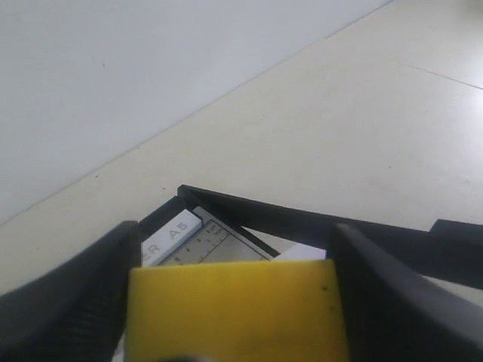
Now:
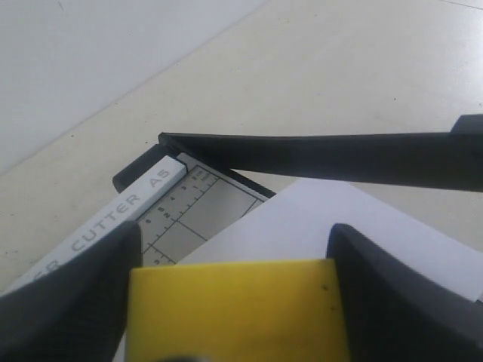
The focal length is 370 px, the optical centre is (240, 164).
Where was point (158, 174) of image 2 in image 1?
[177, 226]
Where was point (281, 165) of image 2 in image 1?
[288, 232]
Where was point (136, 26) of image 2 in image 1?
[164, 83]
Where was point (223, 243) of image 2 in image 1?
hidden
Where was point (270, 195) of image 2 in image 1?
[275, 255]
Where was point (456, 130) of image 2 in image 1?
[434, 232]
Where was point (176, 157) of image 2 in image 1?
[193, 210]
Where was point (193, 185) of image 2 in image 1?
[207, 239]
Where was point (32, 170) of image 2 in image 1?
[58, 206]
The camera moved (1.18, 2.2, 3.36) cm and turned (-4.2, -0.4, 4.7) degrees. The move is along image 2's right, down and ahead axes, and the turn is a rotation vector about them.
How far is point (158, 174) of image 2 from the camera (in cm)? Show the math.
Same point in image 1: (177, 226)
Lens distortion: small
With the camera's turn undone = (177, 226) rotated by (4.2, 0.4, -4.7) degrees = (184, 203)
Disparity in y = 203 - 174 = 29 px
Pixels from centre = 203 - 164 = 39 px
Depth = (focal length * move down - pixels from centre * move ahead) / disparity = (370 * 2.2 - 39 * 3.36) / 29 = (814 - 131.04) / 29 = 682.96 / 29 = 23.6 cm
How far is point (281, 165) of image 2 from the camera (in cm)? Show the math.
Same point in image 1: (288, 232)
Lens distortion: small
With the camera's turn undone = (288, 232) rotated by (4.2, 0.4, -4.7) degrees = (294, 200)
Disparity in y = 200 - 165 = 35 px
Pixels from centre = 200 - 164 = 36 px
Depth = (focal length * move down - pixels from centre * move ahead) / disparity = (370 * 2.2 - 36 * 3.36) / 35 = (814 - 120.96) / 35 = 693.04 / 35 = 19.8 cm
